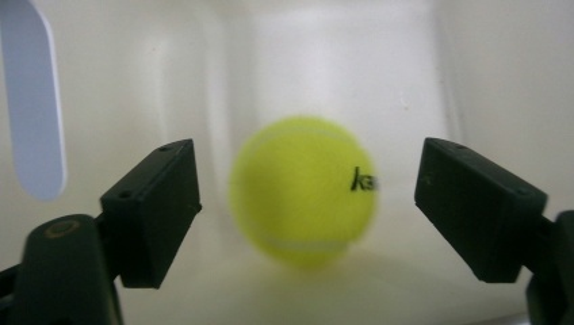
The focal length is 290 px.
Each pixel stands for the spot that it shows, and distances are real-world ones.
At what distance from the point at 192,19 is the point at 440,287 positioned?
268mm

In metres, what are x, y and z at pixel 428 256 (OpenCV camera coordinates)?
(0.105, 0.069, 0.215)

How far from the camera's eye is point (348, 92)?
223mm

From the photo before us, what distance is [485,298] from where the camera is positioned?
214mm

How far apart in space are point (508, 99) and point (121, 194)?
0.877 ft

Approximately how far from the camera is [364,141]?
220mm

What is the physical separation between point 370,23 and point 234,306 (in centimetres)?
23.4

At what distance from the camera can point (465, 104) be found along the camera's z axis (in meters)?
0.22

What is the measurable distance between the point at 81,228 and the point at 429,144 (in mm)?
104

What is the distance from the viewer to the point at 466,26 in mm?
224

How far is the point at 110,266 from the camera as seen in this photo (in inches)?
2.93

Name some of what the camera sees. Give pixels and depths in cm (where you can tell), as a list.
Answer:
- bin floor (379, 285): 21.3 cm
- ball (302, 192)

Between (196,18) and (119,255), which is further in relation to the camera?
(196,18)

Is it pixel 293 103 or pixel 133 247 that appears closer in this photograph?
pixel 133 247

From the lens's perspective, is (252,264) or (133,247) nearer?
(133,247)

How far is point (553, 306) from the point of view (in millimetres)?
64

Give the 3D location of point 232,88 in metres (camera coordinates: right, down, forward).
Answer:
(-0.040, -0.056, 0.220)

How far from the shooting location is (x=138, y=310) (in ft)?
0.67
